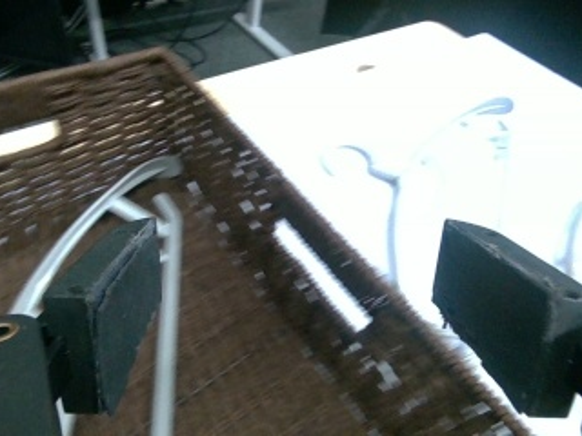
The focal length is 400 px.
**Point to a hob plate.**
Hob plate not visible

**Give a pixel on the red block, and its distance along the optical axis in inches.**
Not in frame

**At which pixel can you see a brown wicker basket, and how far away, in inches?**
(260, 182), 9.4 inches

